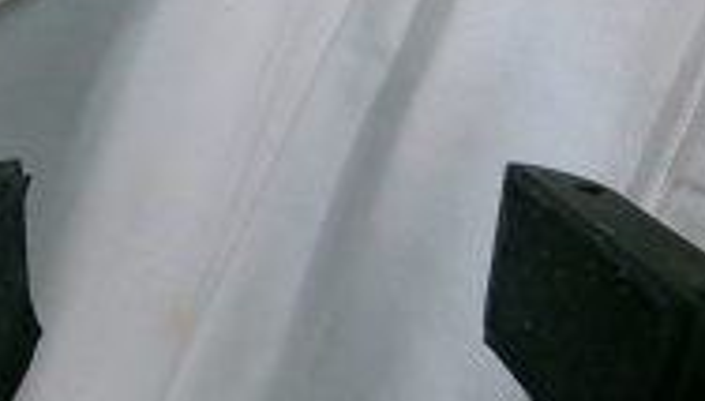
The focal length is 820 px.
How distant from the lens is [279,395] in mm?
181

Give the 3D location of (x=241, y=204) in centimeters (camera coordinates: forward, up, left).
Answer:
(19.1, -0.1, 2.7)

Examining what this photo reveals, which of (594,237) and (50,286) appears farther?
(50,286)

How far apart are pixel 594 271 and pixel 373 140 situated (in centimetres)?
9.5

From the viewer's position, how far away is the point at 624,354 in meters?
0.086

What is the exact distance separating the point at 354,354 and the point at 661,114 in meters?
0.075

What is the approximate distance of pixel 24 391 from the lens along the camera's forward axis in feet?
0.611

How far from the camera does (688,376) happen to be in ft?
0.259

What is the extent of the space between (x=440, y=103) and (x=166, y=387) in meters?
0.090

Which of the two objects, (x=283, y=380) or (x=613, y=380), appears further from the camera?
(x=283, y=380)

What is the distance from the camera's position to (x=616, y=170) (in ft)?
0.554

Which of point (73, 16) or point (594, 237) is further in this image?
point (73, 16)

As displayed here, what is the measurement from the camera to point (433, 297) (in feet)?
0.553

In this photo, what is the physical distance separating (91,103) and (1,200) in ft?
0.346

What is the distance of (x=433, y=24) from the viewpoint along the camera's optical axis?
0.570ft

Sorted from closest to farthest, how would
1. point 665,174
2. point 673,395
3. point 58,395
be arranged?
point 673,395 → point 665,174 → point 58,395

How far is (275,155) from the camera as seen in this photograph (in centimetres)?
19.3

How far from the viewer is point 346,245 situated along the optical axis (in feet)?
0.584

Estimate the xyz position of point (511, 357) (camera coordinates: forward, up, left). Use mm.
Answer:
(110, -20, -20)

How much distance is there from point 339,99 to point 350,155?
14mm

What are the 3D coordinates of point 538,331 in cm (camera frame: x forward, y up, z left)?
(10.2, -1.6, -2.2)

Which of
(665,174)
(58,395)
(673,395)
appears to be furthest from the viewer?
(58,395)

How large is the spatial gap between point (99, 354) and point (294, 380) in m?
0.048
